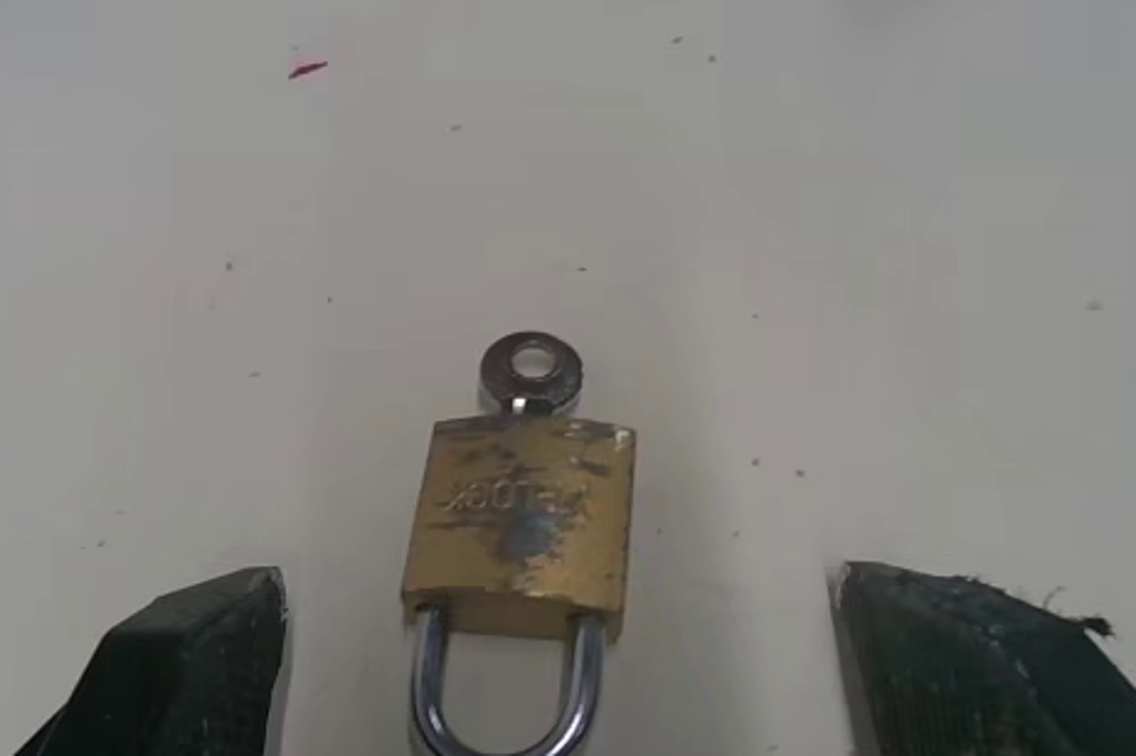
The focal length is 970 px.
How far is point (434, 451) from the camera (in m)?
0.109
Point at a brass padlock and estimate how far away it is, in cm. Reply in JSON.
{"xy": [516, 533], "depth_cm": 10.0}
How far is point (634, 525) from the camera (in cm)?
11.2
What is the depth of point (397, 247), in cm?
13.7
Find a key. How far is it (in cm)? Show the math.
Position in the image: (531, 373)
Endpoints: (481, 373), (582, 373)
Span in the image = 582 - 481 = 101 px
Real span ≈ 1.2 cm
Distance = focal length × real span / span in the image = 970 × 1.2 / 101 = 11.5 cm
